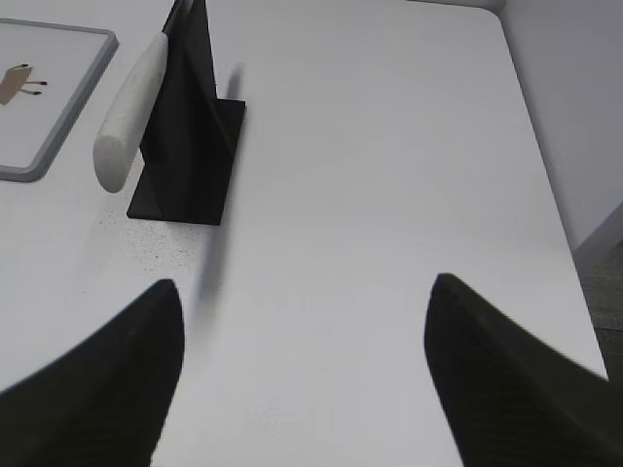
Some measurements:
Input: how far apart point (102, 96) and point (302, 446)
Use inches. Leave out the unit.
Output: 15.3
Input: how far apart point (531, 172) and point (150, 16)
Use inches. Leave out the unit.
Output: 18.5
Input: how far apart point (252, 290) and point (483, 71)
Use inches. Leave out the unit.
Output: 15.1
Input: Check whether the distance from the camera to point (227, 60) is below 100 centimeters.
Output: yep
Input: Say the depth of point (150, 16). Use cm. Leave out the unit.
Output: 58.2
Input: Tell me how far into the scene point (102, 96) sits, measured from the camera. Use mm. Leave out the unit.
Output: 496
